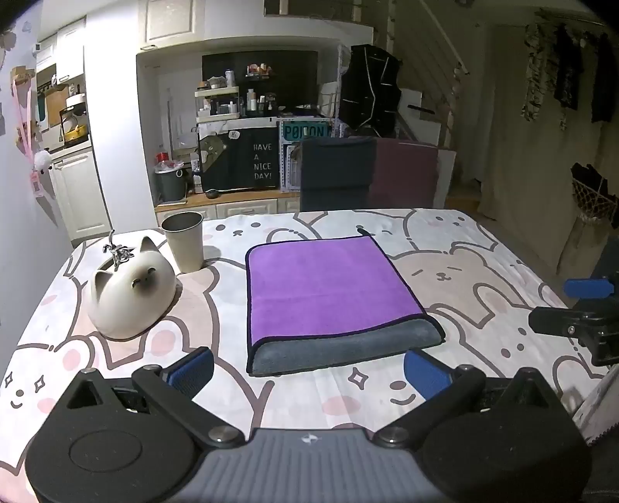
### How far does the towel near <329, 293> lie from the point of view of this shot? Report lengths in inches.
19.8

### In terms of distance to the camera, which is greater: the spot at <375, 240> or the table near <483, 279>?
spot at <375, 240>

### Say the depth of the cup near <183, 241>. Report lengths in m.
0.492

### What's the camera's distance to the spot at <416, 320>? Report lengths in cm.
43.0

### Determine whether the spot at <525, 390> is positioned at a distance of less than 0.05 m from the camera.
No.

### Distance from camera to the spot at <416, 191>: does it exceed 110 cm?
Yes.

